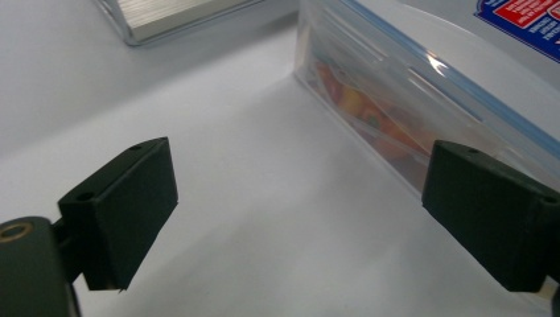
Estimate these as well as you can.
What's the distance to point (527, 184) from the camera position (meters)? 0.067
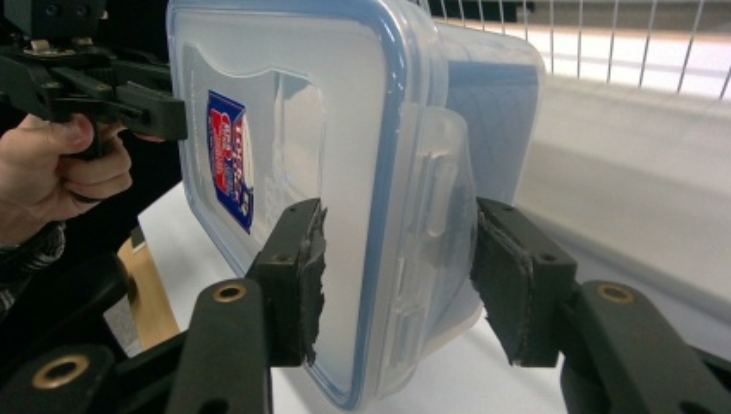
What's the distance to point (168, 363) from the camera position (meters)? 0.061
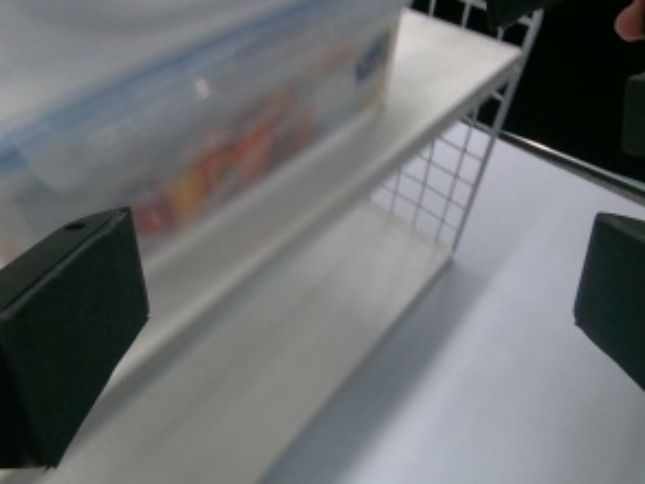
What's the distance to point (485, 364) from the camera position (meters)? 0.368
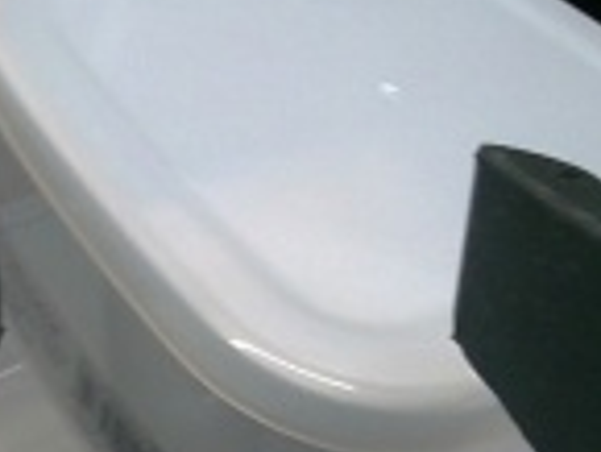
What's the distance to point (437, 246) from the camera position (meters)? 0.244
